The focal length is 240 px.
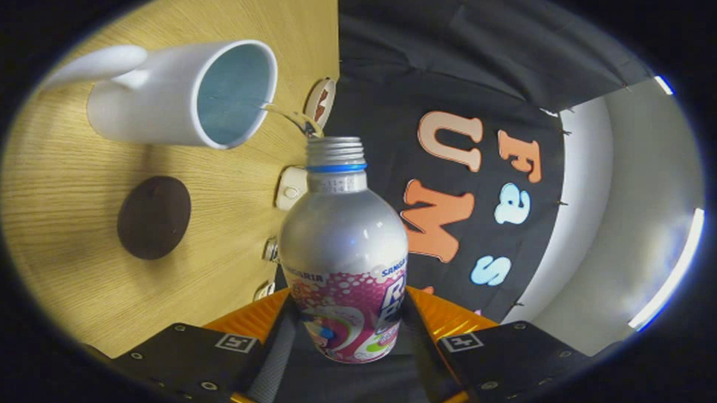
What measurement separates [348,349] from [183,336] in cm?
9.7

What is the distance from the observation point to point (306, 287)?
0.107 meters

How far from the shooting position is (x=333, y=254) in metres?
0.098

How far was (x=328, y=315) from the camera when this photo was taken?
110mm

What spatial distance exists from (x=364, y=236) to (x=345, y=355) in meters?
0.102

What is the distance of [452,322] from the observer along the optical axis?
3.75 inches

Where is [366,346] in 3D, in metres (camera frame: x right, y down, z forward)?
(0.007, 0.104, 0.122)

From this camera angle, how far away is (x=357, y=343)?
0.119 meters

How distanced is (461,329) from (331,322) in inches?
2.65

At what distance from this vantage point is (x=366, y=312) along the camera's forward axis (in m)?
0.110

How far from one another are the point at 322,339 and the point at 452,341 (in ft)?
0.270

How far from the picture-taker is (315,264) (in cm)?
9.9

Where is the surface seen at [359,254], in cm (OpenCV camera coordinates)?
(0.0, 2.6, 9.9)

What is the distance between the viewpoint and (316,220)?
0.102 metres
